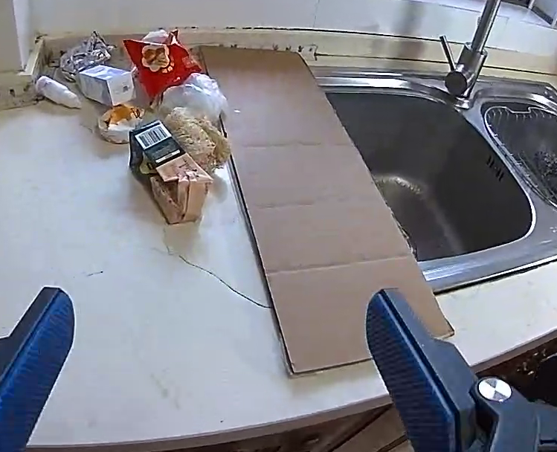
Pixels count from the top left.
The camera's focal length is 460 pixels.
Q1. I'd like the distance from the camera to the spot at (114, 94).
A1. 49.0 cm

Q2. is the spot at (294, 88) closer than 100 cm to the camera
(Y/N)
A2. Y

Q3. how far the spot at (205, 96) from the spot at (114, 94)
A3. 10.7 cm

